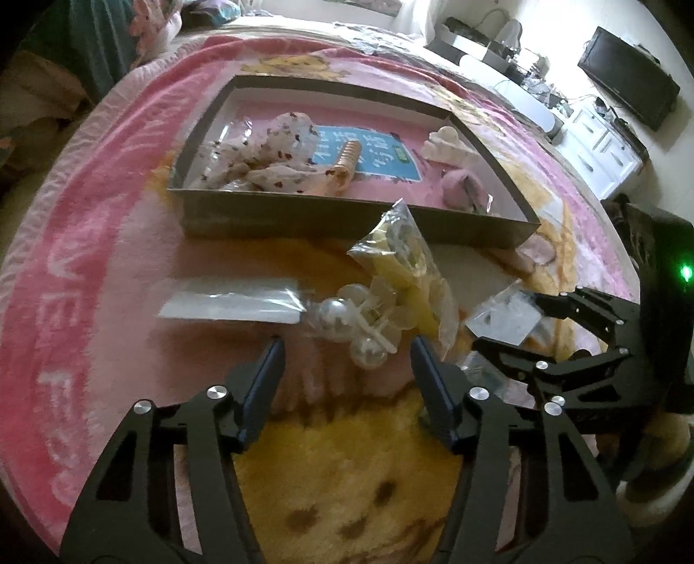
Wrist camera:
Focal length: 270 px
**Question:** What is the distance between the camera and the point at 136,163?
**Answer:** The point at 136,163 sits about 173mm away.

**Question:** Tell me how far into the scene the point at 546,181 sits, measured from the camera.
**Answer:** It's roughly 401mm from the lens.

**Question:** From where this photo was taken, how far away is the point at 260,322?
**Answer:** Close to 133mm.

